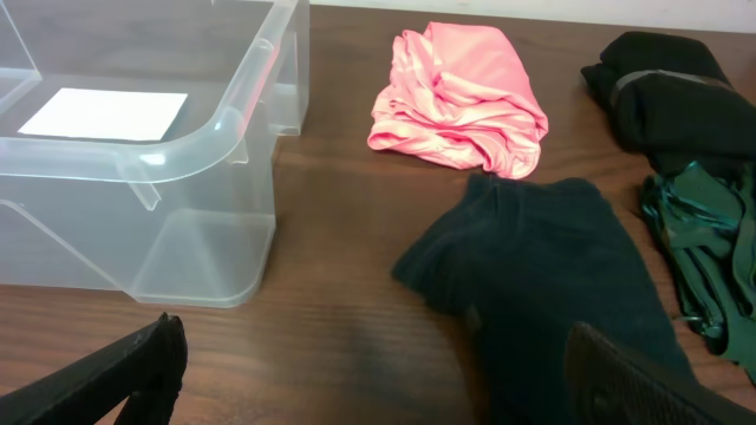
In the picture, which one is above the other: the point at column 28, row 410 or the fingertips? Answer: the fingertips
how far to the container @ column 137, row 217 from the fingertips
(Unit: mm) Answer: 119mm
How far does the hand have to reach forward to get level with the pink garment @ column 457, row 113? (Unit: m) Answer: 0.26m
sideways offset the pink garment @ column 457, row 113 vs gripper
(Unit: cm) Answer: right 7cm
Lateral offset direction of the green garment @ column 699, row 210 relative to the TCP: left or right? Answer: right
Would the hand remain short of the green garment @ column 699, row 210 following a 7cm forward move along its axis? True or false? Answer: true
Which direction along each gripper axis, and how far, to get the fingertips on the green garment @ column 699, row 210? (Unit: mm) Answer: right 215mm; down 33mm; forward 159mm
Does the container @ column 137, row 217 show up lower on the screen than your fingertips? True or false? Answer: false
